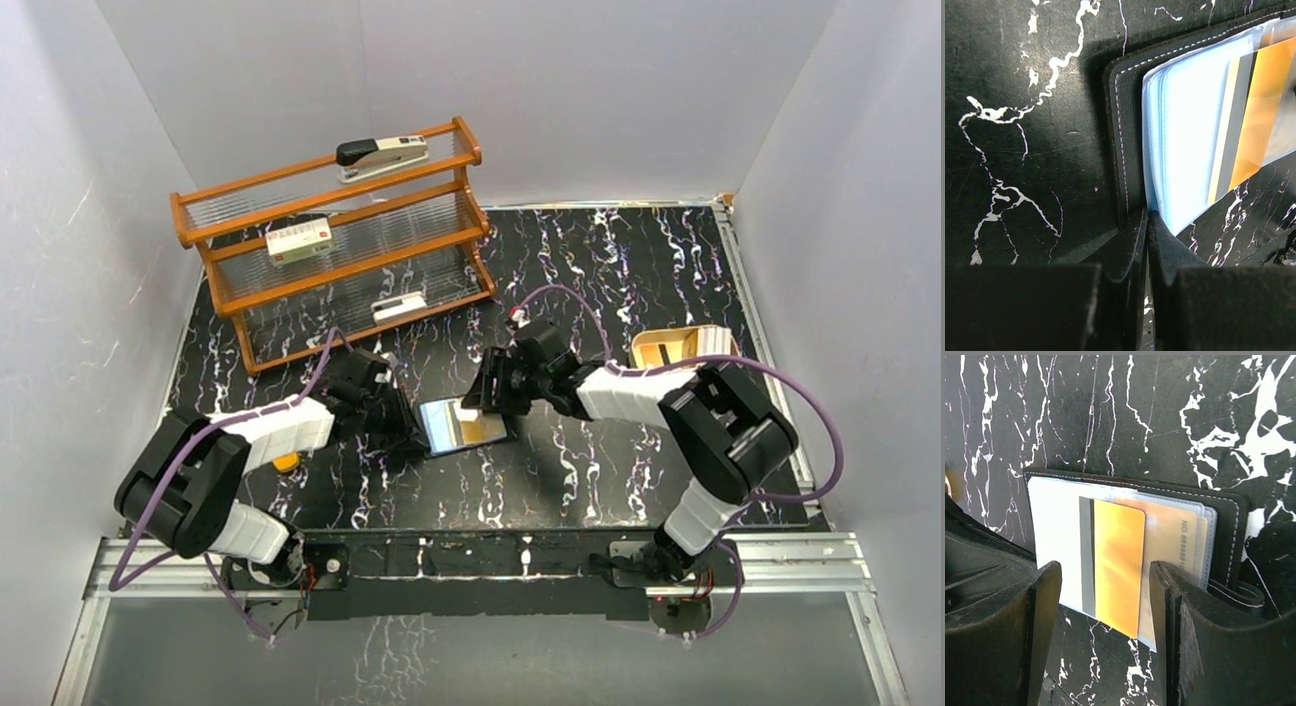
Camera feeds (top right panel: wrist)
What is the distance between the camera and the card holder @ column 1119, row 132?
about 10.6 centimeters
Estimate how far the card holder @ column 1119, row 132 sits to the left or right of the gripper tips.
left by 1.0 centimeters
